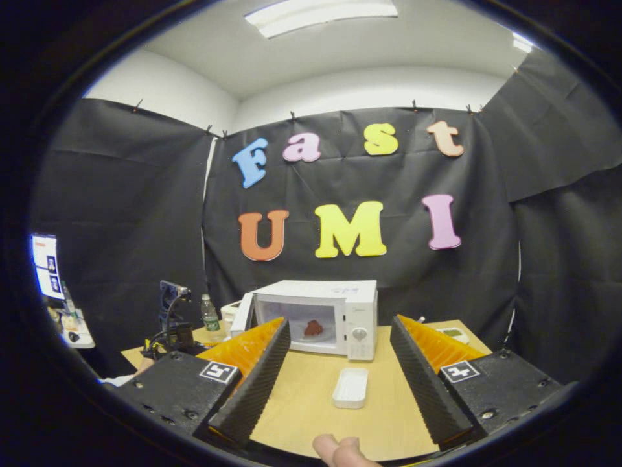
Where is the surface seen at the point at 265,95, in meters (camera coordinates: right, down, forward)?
(-0.596, -1.861, 1.944)

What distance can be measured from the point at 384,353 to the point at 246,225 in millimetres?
1036

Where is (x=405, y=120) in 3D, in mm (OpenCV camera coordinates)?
(561, -810, 1022)

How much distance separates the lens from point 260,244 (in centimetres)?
117.0

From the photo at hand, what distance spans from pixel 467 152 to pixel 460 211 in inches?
16.40

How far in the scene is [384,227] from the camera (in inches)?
38.89

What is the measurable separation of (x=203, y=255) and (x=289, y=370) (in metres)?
0.97

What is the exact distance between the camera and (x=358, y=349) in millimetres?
518

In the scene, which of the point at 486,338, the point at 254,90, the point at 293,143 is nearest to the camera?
the point at 486,338

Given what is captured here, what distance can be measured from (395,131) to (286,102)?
4.568ft

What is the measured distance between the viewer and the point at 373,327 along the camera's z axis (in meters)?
0.52

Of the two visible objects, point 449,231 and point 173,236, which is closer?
point 449,231

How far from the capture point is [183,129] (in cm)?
109.7

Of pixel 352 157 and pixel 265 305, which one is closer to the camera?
pixel 265 305

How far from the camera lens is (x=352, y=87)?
1532mm

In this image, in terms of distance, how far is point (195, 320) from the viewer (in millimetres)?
1026

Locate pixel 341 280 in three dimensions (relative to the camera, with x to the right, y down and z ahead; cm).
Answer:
(15.2, 26.9, 101.3)

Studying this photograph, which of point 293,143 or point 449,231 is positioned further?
point 293,143

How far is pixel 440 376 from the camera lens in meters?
0.06

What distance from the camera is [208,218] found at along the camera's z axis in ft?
4.32

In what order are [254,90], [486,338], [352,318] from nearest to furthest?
1. [352,318]
2. [486,338]
3. [254,90]

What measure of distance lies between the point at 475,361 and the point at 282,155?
1.37 metres

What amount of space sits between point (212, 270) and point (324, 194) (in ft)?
2.89
